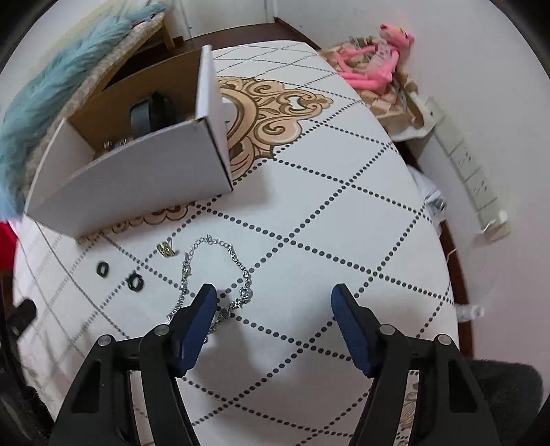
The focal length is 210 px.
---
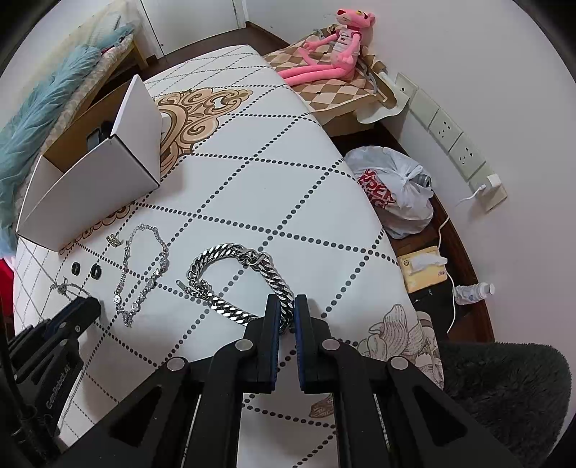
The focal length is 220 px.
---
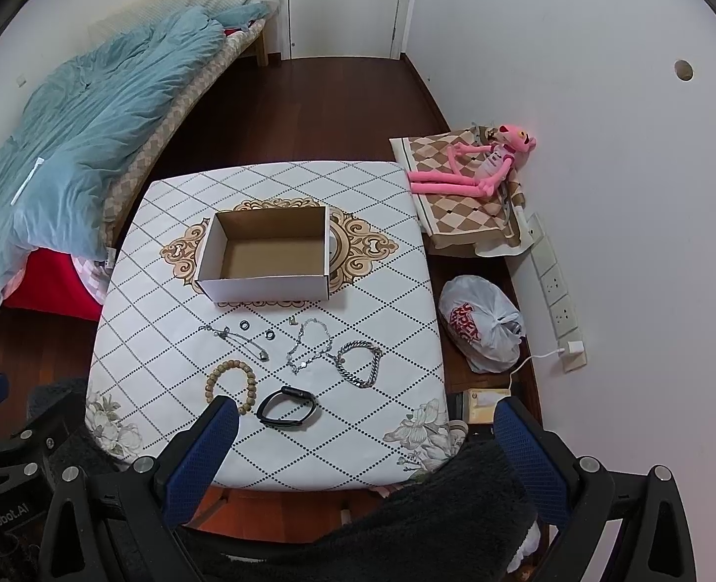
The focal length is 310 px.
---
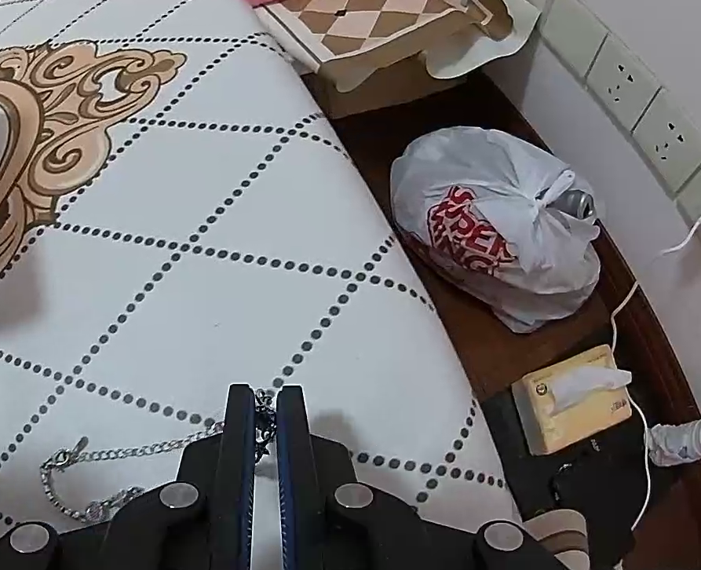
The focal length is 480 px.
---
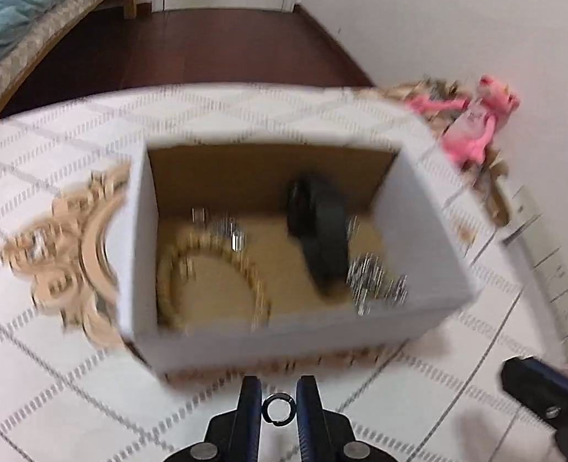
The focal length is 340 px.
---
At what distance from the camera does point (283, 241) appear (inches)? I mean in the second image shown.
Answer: 5.7 inches
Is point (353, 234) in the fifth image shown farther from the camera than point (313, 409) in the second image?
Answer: yes
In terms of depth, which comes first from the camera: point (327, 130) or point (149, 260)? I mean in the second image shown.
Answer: point (149, 260)
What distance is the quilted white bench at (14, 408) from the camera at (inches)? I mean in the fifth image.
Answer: 5.5 inches
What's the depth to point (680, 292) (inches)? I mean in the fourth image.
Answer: 20.0 inches
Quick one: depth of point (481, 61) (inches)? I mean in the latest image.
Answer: 28.7 inches
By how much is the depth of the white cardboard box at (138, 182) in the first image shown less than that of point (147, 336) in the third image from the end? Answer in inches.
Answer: 11.3 inches
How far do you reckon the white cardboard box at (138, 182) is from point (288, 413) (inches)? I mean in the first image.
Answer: 6.9 inches
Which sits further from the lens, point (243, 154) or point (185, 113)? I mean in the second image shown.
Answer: point (185, 113)
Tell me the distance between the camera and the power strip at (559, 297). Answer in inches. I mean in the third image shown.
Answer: 26.4 inches
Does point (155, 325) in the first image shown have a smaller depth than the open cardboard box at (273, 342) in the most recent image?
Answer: yes
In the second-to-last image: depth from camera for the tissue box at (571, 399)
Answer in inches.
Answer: 20.0 inches
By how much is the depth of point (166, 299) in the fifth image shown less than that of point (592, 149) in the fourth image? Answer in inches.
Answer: 14.8 inches
